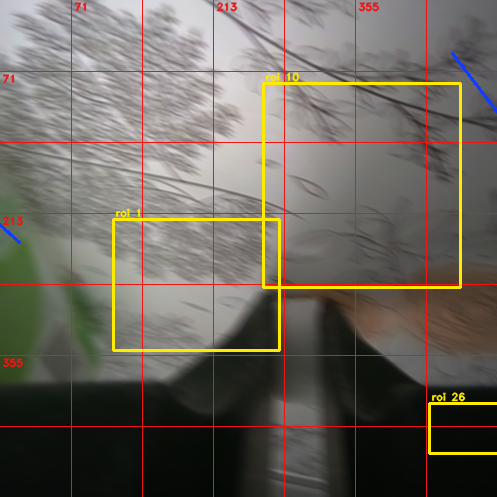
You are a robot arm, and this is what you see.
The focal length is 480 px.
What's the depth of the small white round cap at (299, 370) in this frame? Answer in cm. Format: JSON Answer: {"value_cm": 14.1}
